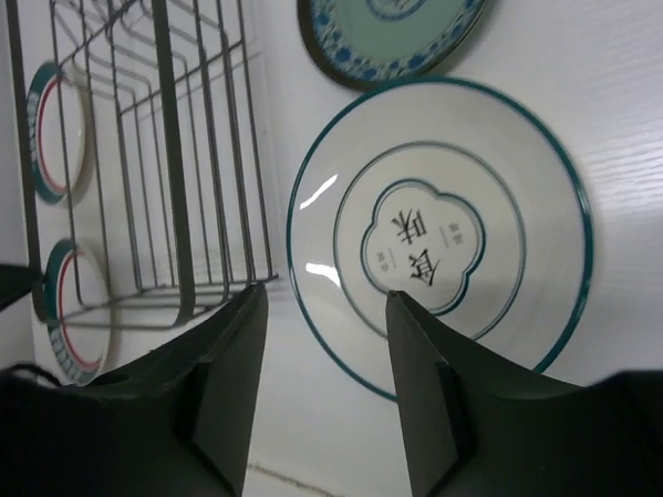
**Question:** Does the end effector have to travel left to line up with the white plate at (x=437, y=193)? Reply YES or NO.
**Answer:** NO

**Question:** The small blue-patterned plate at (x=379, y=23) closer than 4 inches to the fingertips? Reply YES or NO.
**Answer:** NO

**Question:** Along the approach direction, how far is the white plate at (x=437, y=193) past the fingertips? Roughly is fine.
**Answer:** 5 inches

